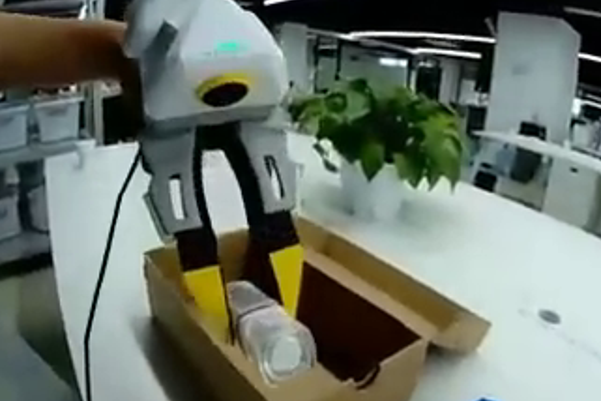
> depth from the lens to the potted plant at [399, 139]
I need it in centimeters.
73.8 cm
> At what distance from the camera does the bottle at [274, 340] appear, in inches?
7.0 in
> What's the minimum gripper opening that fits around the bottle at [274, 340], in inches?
1.1 in
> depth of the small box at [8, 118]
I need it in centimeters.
169.6 cm
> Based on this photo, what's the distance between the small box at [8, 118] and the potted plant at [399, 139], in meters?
2.158 m
